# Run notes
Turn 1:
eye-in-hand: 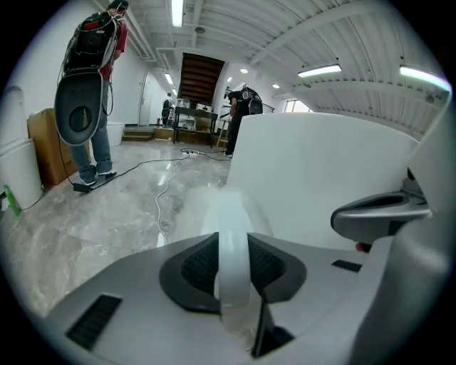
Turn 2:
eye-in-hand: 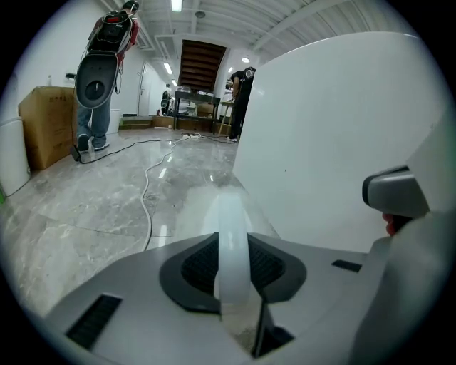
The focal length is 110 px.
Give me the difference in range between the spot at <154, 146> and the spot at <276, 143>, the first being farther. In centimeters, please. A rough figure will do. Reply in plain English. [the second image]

by 52cm

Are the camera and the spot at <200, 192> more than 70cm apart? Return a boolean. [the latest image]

False

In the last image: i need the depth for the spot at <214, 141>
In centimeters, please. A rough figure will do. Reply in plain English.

Approximately 147cm.

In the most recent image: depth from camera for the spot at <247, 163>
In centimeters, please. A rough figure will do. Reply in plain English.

It's 47cm away.

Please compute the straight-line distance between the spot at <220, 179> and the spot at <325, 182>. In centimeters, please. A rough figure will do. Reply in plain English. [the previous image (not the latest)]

Roughly 91cm in a straight line.

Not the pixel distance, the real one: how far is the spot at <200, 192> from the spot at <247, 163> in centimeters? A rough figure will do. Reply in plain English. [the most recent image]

Close to 24cm.

